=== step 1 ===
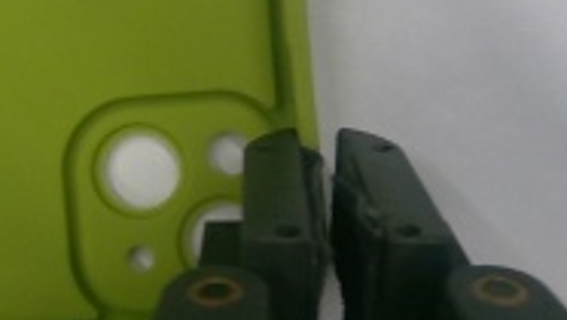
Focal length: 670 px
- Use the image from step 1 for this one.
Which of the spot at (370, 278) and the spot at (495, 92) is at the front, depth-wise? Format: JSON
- {"value": "spot at (370, 278)"}
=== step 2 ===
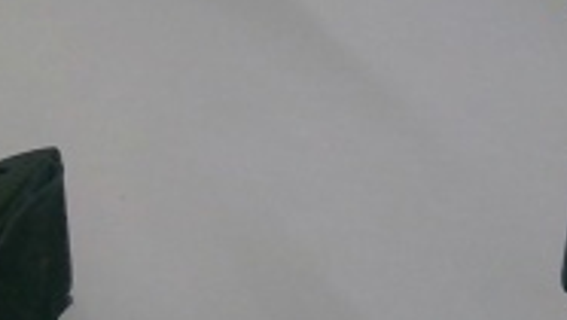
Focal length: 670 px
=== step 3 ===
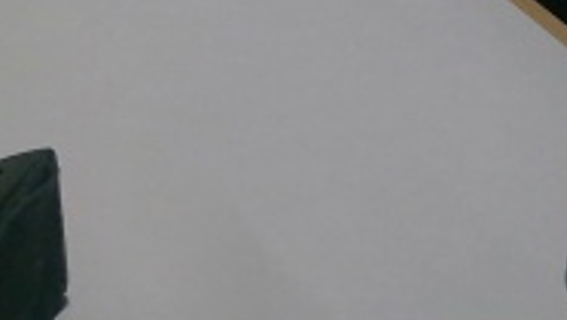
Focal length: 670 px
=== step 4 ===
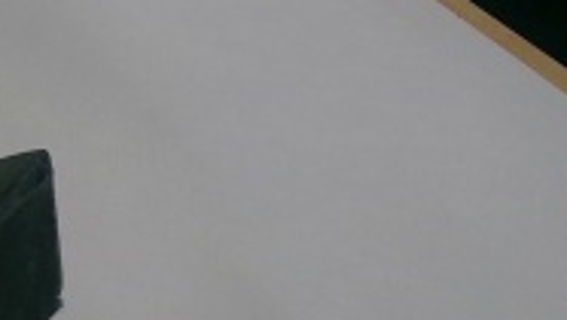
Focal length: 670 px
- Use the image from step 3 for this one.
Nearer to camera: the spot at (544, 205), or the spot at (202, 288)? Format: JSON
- {"value": "spot at (202, 288)"}
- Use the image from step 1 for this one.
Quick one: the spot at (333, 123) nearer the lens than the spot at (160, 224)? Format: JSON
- {"value": false}
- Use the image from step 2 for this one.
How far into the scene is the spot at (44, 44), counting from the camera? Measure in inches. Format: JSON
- {"value_in": 8.1}
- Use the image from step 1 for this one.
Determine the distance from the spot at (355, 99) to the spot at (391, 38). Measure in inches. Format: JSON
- {"value_in": 0.5}
